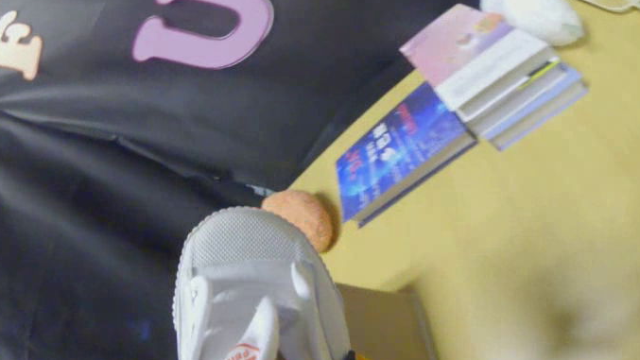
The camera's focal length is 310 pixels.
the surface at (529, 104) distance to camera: 32 cm.
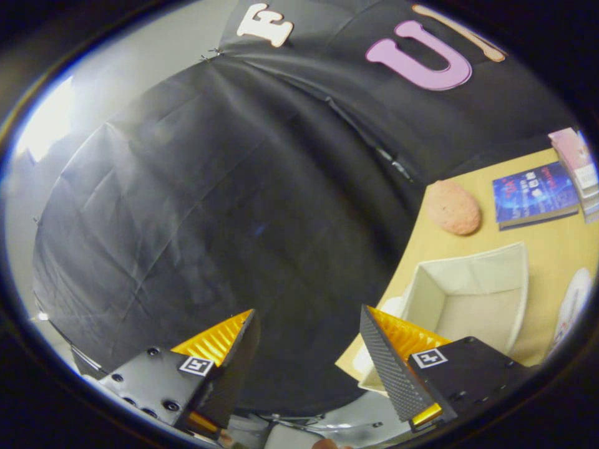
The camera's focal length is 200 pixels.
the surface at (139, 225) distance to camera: 48 cm.
